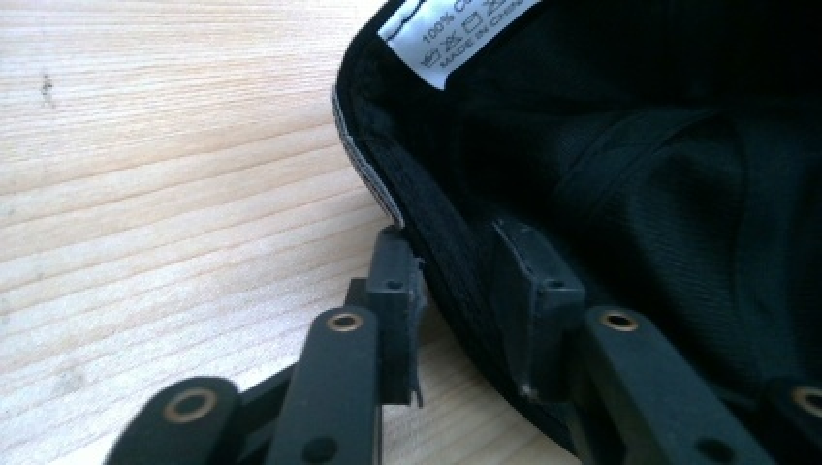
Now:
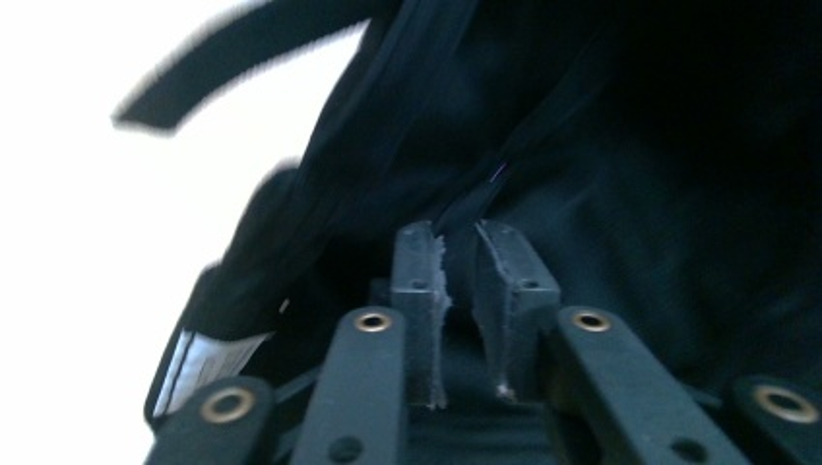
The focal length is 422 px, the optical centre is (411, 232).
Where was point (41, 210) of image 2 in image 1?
[31, 132]
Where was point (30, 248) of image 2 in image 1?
[14, 180]
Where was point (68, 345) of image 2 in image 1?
[54, 308]
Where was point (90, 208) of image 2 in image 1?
[91, 133]
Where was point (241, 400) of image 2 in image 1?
on the gripper
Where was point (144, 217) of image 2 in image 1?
[158, 149]
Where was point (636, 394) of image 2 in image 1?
on the gripper
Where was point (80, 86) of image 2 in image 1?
out of view
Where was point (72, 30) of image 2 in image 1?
out of view
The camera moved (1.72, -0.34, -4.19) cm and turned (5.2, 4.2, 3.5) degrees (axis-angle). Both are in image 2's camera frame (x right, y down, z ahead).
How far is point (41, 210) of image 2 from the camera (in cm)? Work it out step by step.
In image 1: (31, 132)
Lens distortion: small
Without the rotation = (31, 132) rotated by (-5.2, -4.2, -3.5) degrees = (-27, 191)
Shift in x = -27 - 41 = -68 px
Pixels from centre = -27 - 411 = -438 px
Depth = (focal length * move right - pixels from centre * move ahead) / shift = (422 * 1.72 - (-438) * (-4.19)) / (-68) = (725.84 - 1835.22) / (-68) = -1109.38 / (-68) = 16.3 cm
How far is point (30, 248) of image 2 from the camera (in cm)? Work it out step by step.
In image 1: (14, 180)
Lens distortion: small
Without the rotation = (14, 180) rotated by (-5.2, -4.2, -3.5) degrees = (-48, 243)
Shift in x = -48 - 30 = -78 px
Pixels from centre = -48 - 411 = -459 px
Depth = (focal length * move right - pixels from centre * move ahead) / shift = (422 * 1.72 - (-459) * (-4.19)) / (-78) = (725.84 - 1923.21) / (-78) = -1197.37 / (-78) = 15.4 cm
